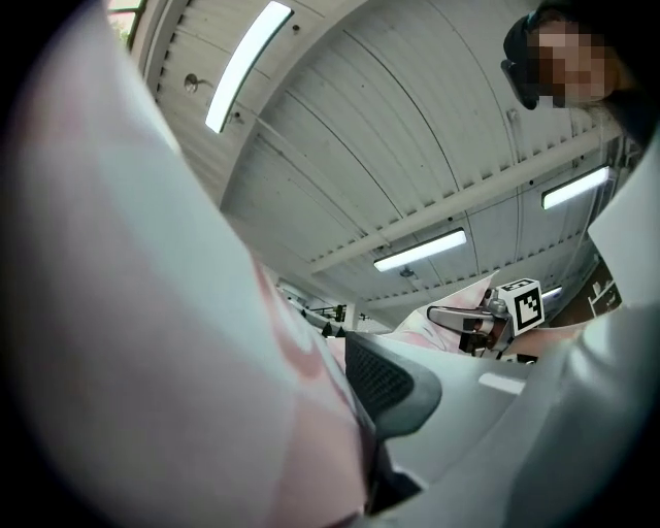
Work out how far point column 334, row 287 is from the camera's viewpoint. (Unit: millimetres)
3325
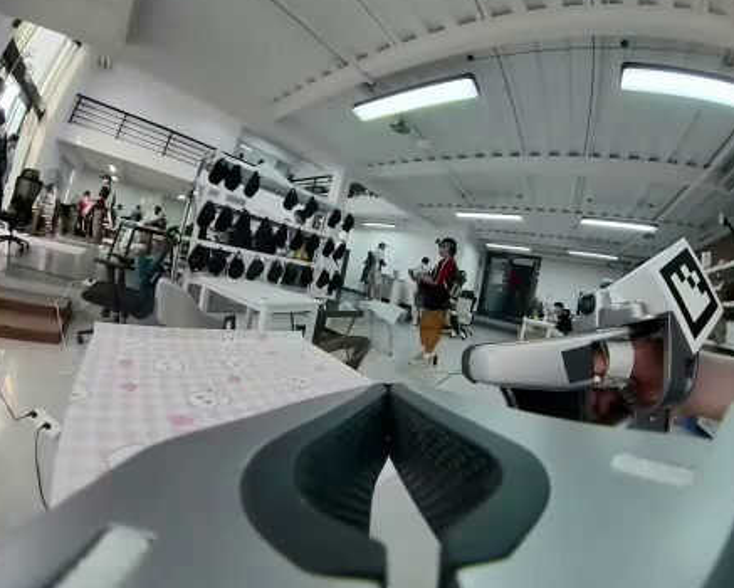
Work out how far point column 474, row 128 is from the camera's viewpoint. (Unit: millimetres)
2320
